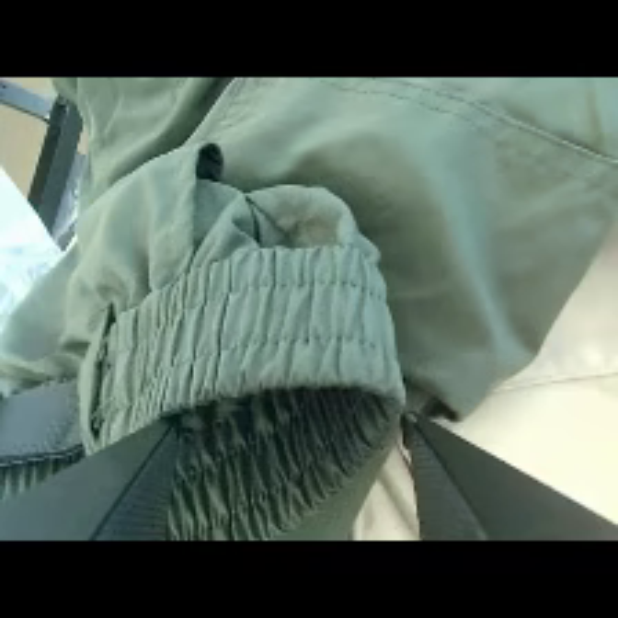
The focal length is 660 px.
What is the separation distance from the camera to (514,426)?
1.001 ft

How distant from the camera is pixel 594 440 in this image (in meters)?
0.29

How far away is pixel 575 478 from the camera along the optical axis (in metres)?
0.29

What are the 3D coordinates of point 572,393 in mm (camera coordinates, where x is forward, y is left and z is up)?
(292, -126, -32)

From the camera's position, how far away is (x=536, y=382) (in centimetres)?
30.1

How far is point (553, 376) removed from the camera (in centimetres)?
29.7

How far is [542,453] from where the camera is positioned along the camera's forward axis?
298 mm

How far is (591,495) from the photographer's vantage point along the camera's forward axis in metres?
0.28

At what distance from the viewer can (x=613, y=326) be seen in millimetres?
284

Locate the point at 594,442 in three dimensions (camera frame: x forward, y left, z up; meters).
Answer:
(0.286, -0.132, -0.053)

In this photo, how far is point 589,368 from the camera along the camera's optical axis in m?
0.29

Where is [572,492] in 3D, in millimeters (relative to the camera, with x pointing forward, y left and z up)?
(289, -124, -75)
